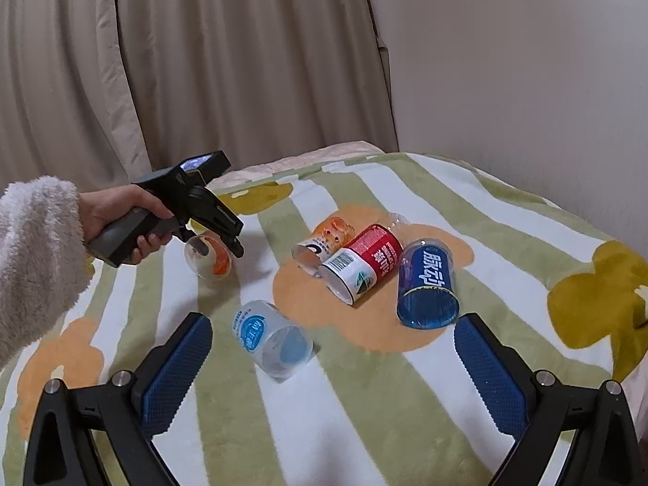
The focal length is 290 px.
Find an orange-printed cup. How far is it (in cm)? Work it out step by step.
Pixel: (335, 232)
Opposite edges: (300, 266), (343, 220)
Size in pixels = √((343 - 300)² + (266 - 220)²) = 63 px
Physical size ≈ 8.8 cm
Depth = focal length · physical size / size in pixels = 290 · 8.8 / 63 = 40.5 cm
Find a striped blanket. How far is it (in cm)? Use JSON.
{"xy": [381, 431], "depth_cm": 18.0}
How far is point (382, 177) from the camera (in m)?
0.518
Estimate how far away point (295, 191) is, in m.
0.556
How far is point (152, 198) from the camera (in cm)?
27.3
